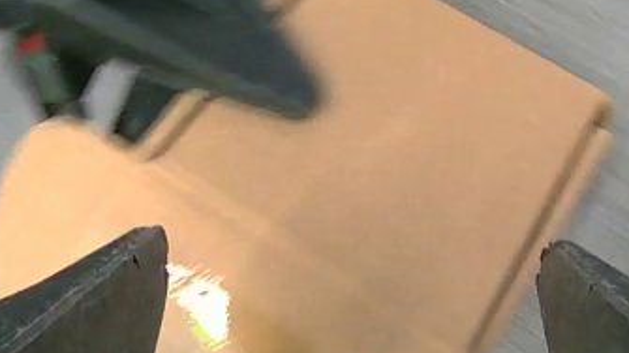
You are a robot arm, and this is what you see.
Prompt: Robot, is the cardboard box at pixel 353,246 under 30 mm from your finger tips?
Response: Nope.

